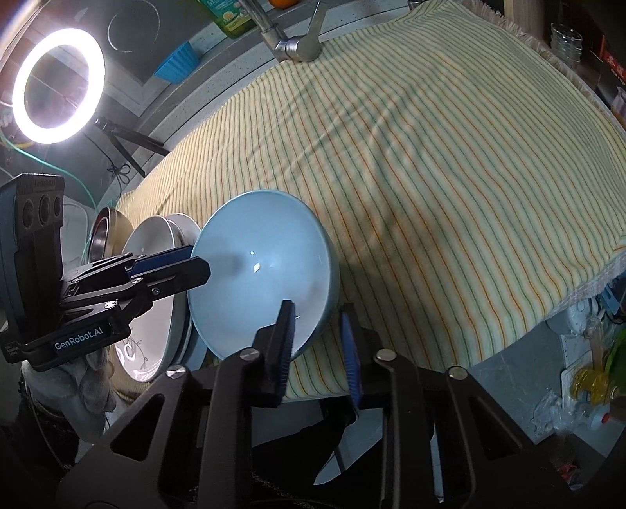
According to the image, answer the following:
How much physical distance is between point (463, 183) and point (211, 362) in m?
0.270

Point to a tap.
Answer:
[289,39]

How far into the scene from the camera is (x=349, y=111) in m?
0.215

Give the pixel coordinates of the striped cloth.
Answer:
(430,176)

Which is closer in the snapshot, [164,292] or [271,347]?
[271,347]

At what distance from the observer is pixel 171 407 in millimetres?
48

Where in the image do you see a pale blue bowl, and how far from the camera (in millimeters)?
[262,269], 165 millimeters

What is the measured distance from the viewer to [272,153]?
0.793ft

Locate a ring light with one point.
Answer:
(58, 86)

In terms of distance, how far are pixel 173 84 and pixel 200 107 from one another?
0.381 feet

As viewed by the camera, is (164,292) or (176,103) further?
(176,103)

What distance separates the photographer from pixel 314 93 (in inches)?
9.72

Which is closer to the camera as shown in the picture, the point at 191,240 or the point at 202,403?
the point at 202,403

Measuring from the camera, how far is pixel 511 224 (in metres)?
0.132

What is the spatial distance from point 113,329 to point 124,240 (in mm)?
286

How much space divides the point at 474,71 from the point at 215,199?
332mm

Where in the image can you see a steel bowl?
[105, 231]

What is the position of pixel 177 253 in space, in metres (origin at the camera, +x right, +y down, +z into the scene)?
(-0.103, 0.005, 0.162)

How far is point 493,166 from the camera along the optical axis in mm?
146

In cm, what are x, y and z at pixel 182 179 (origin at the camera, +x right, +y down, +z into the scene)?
(-19.4, -10.1, 30.9)

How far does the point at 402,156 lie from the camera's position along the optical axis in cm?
18.1

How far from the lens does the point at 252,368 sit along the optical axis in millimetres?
72
